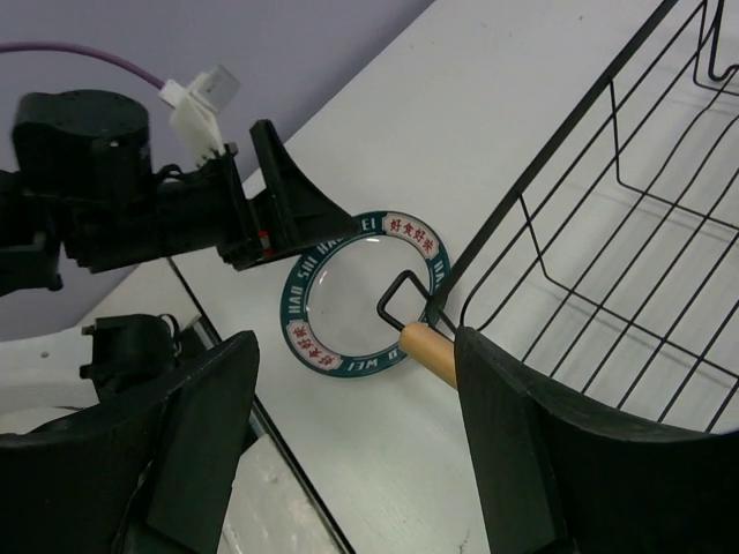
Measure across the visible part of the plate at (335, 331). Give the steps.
Real size ≈ 19.6 cm
Edge pixels: (318, 371), (399, 213)
Size in the image = √((399 - 318)² + (371 - 213)²) = 178 px
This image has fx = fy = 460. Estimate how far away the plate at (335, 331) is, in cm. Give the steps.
Depth = focal length × real size / size in the image = 460 × 19.6 / 178 = 50.7 cm
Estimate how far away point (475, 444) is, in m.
0.122
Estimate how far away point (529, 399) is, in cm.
8.6
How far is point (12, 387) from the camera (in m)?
0.381
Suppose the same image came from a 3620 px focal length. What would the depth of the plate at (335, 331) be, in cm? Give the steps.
Depth = focal length × real size / size in the image = 3620 × 19.6 / 178 = 398.6 cm
